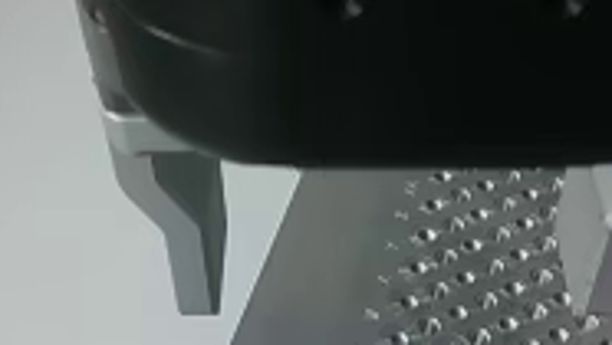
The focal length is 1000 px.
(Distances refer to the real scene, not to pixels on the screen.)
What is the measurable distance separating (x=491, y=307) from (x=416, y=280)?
0.032 metres

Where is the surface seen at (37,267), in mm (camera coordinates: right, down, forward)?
(-353, 126, 1317)

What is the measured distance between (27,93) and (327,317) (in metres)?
1.314

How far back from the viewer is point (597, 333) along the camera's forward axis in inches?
15.26

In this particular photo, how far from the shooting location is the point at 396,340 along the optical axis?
1.266ft

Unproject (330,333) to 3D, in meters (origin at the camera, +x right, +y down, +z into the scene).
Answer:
(0.010, 0.063, 0.385)

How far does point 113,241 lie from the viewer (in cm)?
134.9

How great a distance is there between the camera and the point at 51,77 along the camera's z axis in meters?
1.647

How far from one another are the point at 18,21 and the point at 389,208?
1.457 metres

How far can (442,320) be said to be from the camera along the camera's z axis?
1.282ft

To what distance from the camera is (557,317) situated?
39.3 centimetres

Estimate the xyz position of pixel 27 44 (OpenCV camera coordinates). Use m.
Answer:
(-0.468, -0.215, 1.716)

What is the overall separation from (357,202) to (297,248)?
0.039 metres

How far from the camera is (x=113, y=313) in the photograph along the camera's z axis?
1250 millimetres

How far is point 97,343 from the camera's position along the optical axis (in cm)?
121.3

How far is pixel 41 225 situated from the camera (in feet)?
4.531
